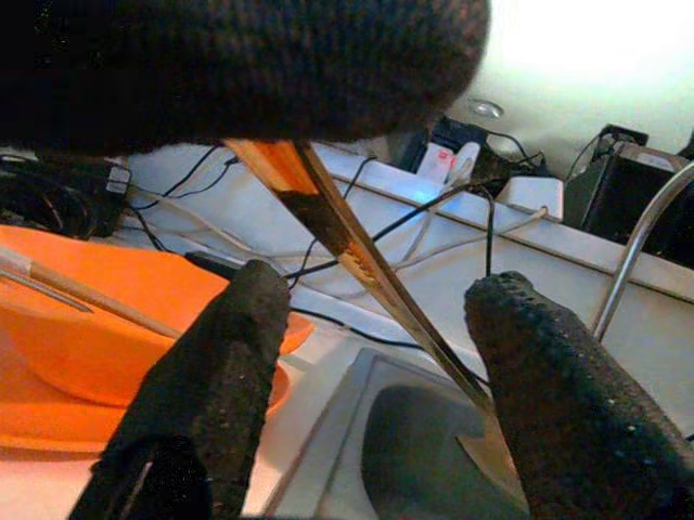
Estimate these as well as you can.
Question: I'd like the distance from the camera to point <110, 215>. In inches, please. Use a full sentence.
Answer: From the viewpoint of this photo, point <110, 215> is 23.7 in away.

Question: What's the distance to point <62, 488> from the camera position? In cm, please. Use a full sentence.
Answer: From the lens, point <62, 488> is about 16.5 cm away.

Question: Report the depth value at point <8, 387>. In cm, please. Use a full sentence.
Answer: Relative to the camera, point <8, 387> sits at a depth of 20.5 cm.

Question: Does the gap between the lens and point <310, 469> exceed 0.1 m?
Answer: Yes

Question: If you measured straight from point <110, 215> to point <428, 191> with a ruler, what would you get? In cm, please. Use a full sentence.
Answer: Taking depth into account, point <110, 215> and point <428, 191> are 43.9 cm apart.

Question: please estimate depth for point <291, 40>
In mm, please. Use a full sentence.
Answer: From the viewpoint of this photo, point <291, 40> is 34 mm away.

